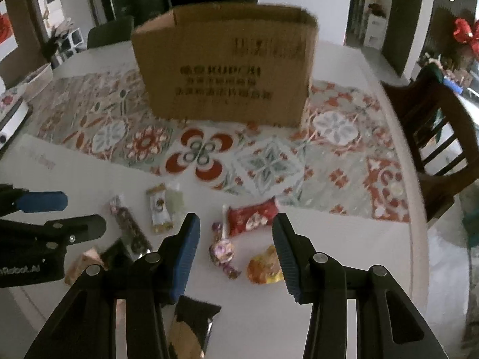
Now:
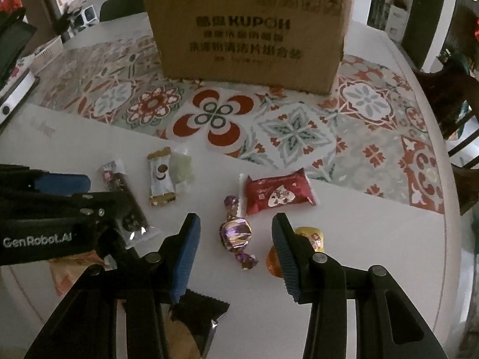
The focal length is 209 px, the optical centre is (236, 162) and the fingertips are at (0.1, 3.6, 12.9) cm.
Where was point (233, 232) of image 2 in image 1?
[220, 251]
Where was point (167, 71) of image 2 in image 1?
[156, 111]
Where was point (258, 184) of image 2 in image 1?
[237, 212]
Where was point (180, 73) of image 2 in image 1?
[168, 113]
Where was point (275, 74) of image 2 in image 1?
[251, 112]
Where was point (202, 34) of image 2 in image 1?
[186, 81]
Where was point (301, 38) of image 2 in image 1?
[271, 81]
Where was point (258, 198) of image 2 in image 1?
[237, 224]
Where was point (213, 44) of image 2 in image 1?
[195, 89]
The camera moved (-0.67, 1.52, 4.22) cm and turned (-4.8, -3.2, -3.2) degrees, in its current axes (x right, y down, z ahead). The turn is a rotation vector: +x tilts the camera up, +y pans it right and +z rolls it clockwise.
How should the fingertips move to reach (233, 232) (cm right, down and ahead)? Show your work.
Same point in image 1: (220, 251)
Lens distortion: small
Corrected for the turn = (220, 251) rotated by (4.8, 3.2, 3.2) degrees = (228, 230)
Parallax in x = 228 − 233 = -5 px, too small to triangulate
Estimated depth ≈ 13.8 cm
Right of the camera ≈ -0.2 cm
Down from the camera ≈ 4.9 cm
Offset = (right, down, depth) − fingertips = (-0.2, 4.9, 13.8) − (0.1, 3.6, 12.9) = (-0.3, 1.3, 0.9) cm
Between the fingers? maybe
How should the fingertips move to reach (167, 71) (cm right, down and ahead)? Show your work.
Same point in image 1: (156, 111)
Lens distortion: too large to triangulate
Estimated depth ≈ 26.2 cm
Right of the camera ≈ -9.7 cm
Down from the camera ≈ -12.7 cm
Offset = (right, down, depth) − fingertips = (-9.7, -12.7, 26.2) − (0.1, 3.6, 12.9) = (-9.8, -16.3, 13.3) cm
Between the fingers? no
